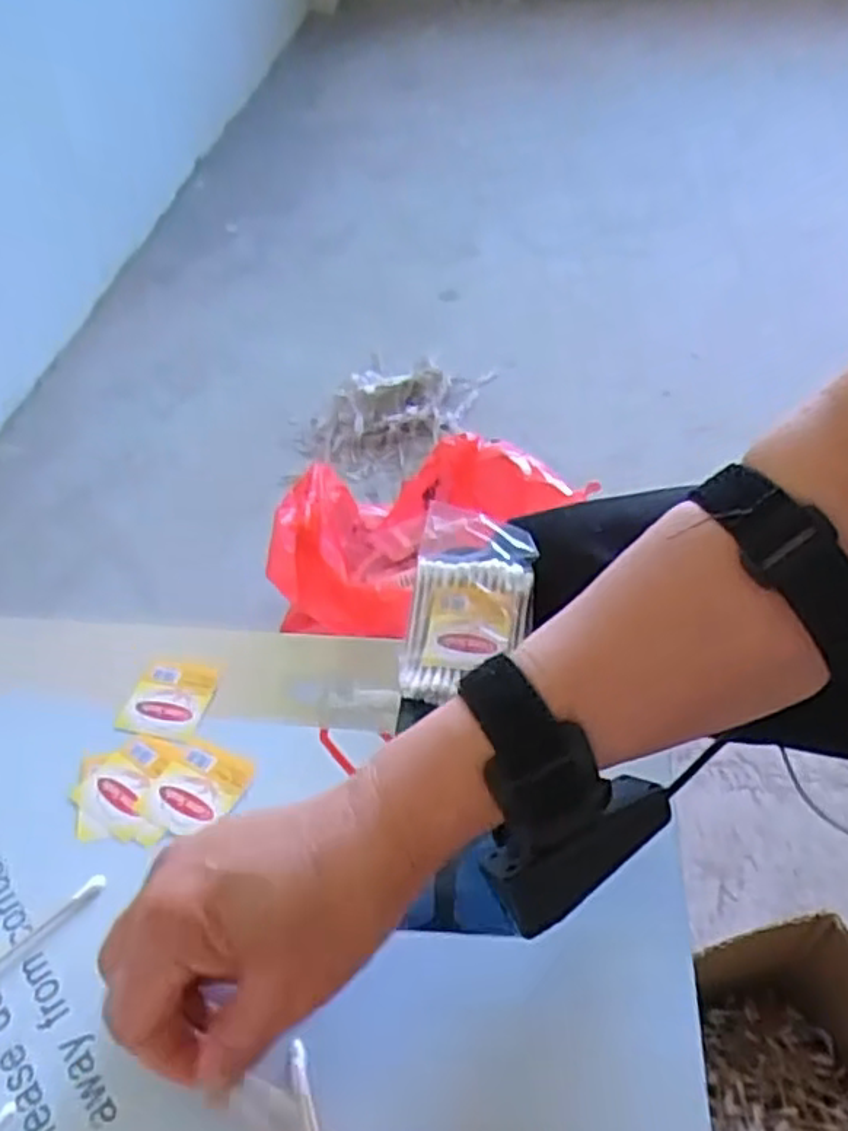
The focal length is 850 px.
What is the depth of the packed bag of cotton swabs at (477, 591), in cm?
43.3
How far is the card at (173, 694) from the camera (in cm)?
42.1
